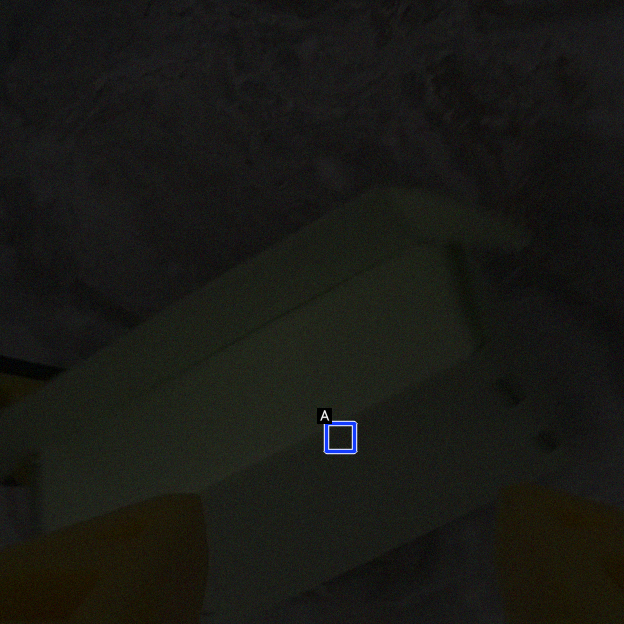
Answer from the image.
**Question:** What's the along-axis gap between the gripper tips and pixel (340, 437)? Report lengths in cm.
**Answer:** ~7.5 cm

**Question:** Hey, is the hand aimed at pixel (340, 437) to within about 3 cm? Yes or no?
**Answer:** no

